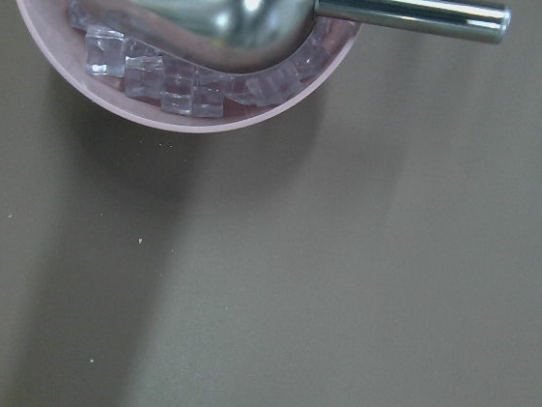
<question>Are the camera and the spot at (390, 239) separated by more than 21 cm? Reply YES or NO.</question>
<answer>YES</answer>
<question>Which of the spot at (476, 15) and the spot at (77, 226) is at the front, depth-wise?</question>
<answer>The spot at (476, 15)</answer>
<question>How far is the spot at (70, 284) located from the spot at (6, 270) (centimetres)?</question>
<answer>Around 4.8 cm</answer>
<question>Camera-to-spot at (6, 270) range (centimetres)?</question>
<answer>Around 33.3 cm</answer>
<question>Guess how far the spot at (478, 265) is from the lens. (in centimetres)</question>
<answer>Around 34.6 cm</answer>
